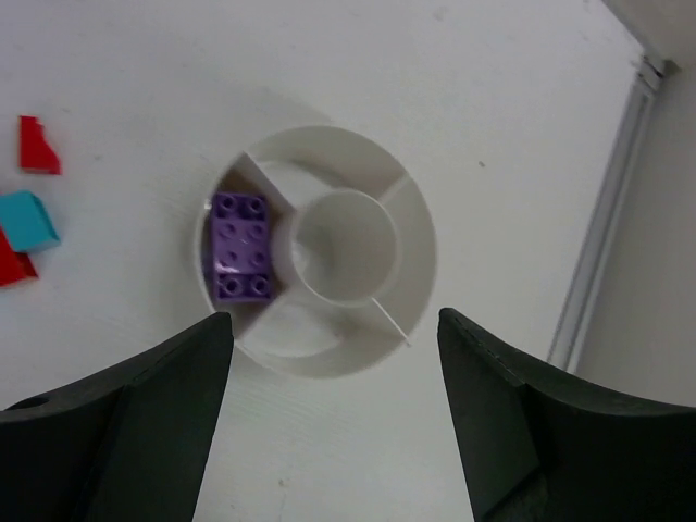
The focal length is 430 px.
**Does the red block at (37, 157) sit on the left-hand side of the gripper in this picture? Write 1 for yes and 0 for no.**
1

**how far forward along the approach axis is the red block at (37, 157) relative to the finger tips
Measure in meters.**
0.134 m

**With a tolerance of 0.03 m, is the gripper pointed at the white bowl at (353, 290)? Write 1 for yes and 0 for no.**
0

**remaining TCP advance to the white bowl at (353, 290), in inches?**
2.4 in

